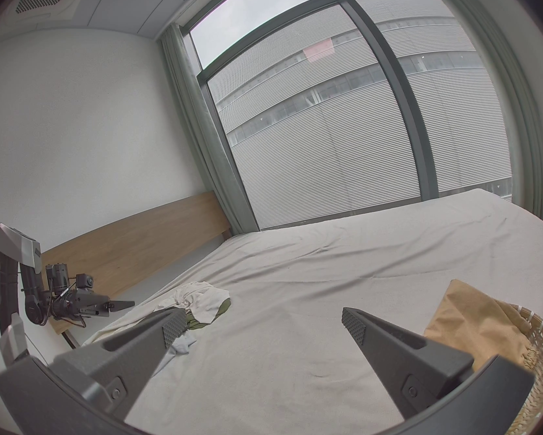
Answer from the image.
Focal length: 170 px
the spot at pixel (215, 92) depth beyond the spot at pixel (370, 183) (m):
0.309
lens-to-spot at pixel (159, 158) distance (m):
1.167
the spot at pixel (215, 92) to the spot at pixel (317, 188) dist (m):
1.321
the spot at pixel (251, 118) vs the spot at pixel (321, 278) farther:
spot at pixel (251, 118)
depth reading for the spot at pixel (345, 273) (m):
0.511
the spot at pixel (317, 188) z distance from camera (m):
1.226
direct distance the spot at pixel (321, 278)–the spot at pixel (345, 273) (m):
0.079
